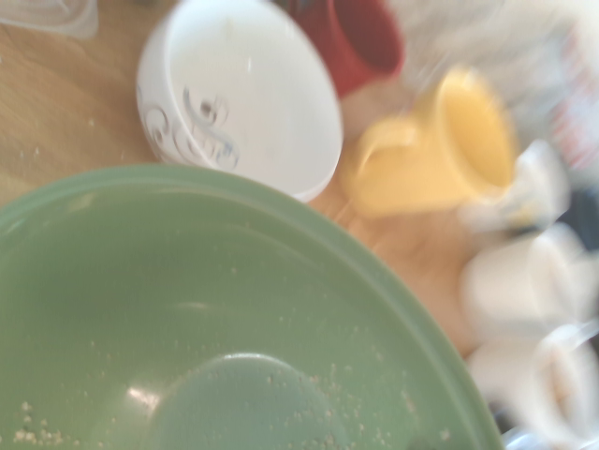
(1) How far back from point (414, 204) is point (581, 23) along the optical axis?
Solution: The gap is 0.215 m.
(2) If I drew a straight line from point (124, 152) to the yellow mug at (440, 151), how long would it be?
Solution: 0.226 m or so.
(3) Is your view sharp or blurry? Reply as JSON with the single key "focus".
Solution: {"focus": "blurry"}
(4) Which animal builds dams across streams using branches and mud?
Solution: The beaver
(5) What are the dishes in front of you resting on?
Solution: A wooden surface
(6) Camera-to-yellow mug at (440, 151) range?
Solution: Somewhere near 0.425 m.
(7) What is the depth value of the white patterned bowl at (238, 94)?
Solution: Estimated at 0.410 m.
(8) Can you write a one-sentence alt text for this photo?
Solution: A blurry view of bowls and mugs in several colours on a wooden surface.
